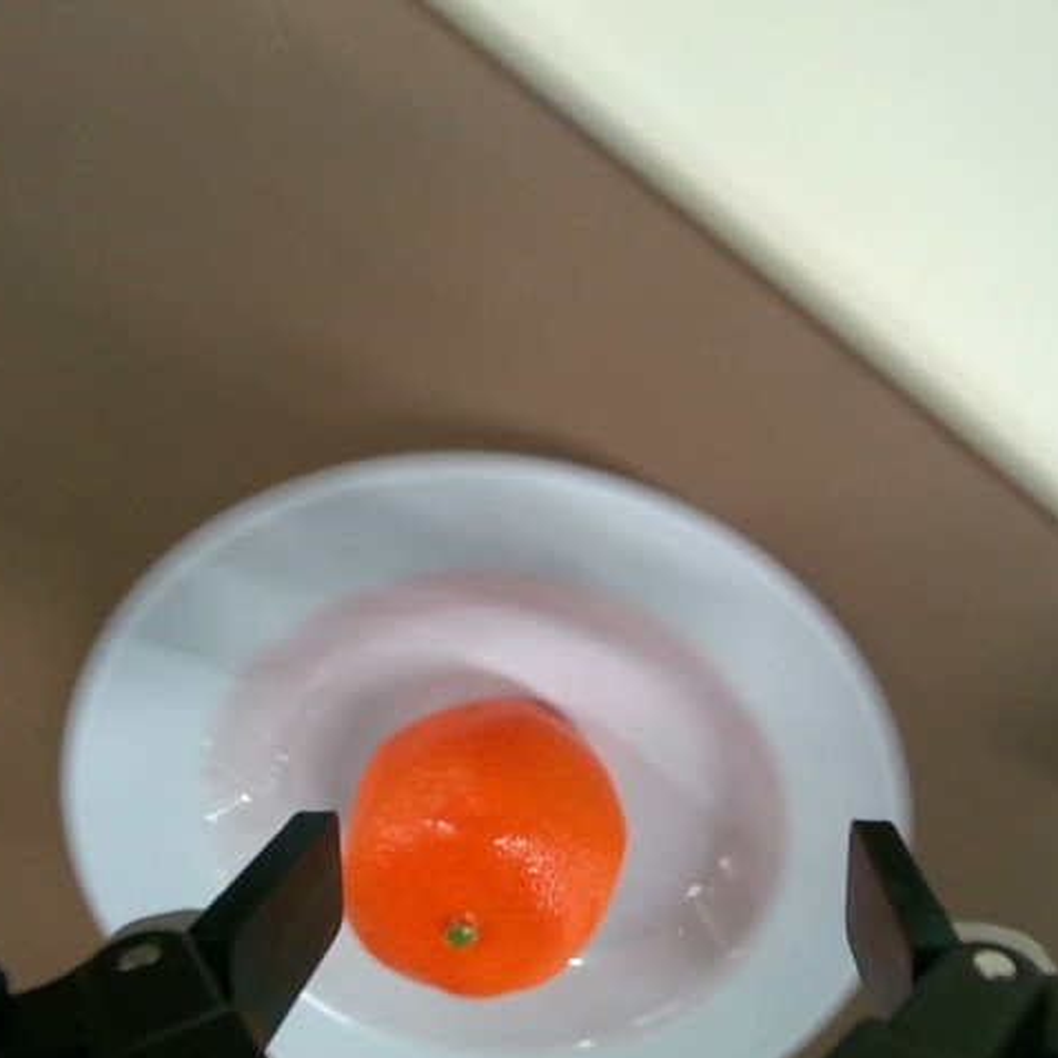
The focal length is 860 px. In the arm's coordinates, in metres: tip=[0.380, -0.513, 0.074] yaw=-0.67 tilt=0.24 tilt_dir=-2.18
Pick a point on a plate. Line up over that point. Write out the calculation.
Plate: pixel (797, 666)
Going straight down, the gripper lands at: (607, 690)
Offset right in the picture ≈ 0.048 m
Offset up in the picture ≈ 0.014 m
Picture right, in the arm's axes = (cos(yaw), sin(yaw)) = (cos(-0.67), sin(-0.67)) = (0.784, -0.621)
Picture up, in the arm's axes = (-sin(yaw), cos(yaw)) = (0.621, 0.784)
Move = offset right × picture right + offset up × picture up = 0.048 × (0.784, -0.621) + 0.014 × (0.621, 0.784) = (0.046, -0.019) m
Goal = tip + move = (0.380, -0.513) + (0.046, -0.019) = (0.426, -0.532) m
Distance to move = √(0.046² + (-0.019)²) = 0.050 m
Lined up before moving (within 0.02 m)? 0.050 ≥ 0.02, so no
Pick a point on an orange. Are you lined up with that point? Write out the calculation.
Orange: pixel (484, 846)
Going straight down, the gripper lands at: (607, 690)
Offset right in the picture ≈ -0.026 m
Offset up in the picture ≈ -0.013 m
Picture right, in the arm's axes = (cos(yaw), sin(yaw)) = (cos(-0.67), sin(-0.67)) = (0.784, -0.621)
Picture up, in the arm's axes = (-sin(yaw), cos(yaw)) = (0.621, 0.784)
Move = offset right × picture right + offset up × picture up = -0.026 × (0.784, -0.621) + (-0.013) × (0.621, 0.784) = (-0.028, 0.006) m
Goal = tip + move = (0.380, -0.513) + (-0.028, 0.006) = (0.352, -0.507) m
Distance to move = √((-0.028)² + 0.006²) = 0.029 m
Lined up (within 0.02 m)? 0.029 ≥ 0.02, so no
